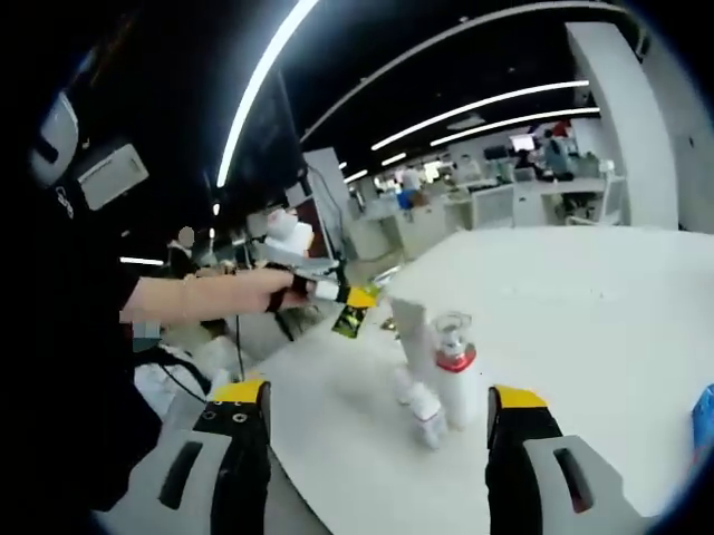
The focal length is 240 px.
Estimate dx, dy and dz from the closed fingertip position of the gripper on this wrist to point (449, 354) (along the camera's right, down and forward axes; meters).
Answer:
(0.068, 0.025, 0.094)

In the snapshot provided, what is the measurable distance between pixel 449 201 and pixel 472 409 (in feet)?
8.864

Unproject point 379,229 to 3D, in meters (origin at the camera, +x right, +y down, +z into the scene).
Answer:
(0.139, -0.797, 3.869)

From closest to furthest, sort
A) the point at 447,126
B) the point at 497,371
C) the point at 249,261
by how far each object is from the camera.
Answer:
the point at 497,371
the point at 249,261
the point at 447,126

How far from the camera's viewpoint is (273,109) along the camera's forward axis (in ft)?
1.770

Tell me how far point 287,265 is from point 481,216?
1730 mm

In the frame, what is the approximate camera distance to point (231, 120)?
2.060 metres

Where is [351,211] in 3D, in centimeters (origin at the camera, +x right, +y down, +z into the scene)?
(-38.1, -127.8, 444.6)

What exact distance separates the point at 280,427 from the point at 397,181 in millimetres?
5336

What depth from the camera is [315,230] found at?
79.8 cm

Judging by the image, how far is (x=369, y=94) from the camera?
288.7 cm

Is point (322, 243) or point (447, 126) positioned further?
point (447, 126)

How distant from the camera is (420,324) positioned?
0.238 meters

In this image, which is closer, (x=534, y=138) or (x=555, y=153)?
(x=555, y=153)

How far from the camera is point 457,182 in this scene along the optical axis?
4.571 meters

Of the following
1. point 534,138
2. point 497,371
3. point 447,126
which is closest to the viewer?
point 497,371

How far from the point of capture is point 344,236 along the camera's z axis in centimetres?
435.3

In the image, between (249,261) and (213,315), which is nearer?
(213,315)

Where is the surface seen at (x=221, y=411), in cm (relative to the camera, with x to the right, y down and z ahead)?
(-6.1, 5.5, 6.9)

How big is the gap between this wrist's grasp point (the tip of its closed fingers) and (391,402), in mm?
260

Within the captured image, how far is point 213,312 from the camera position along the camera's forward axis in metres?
0.276

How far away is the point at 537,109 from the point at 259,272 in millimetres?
5799

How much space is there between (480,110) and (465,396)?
580.3 cm

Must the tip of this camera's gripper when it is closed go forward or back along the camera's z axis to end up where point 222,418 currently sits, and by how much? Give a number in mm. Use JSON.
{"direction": "back", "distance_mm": 63}

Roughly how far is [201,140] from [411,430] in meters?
3.565

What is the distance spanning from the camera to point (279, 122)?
1.782 ft

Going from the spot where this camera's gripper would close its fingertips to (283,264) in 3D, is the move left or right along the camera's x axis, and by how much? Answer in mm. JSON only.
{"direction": "left", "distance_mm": 137}
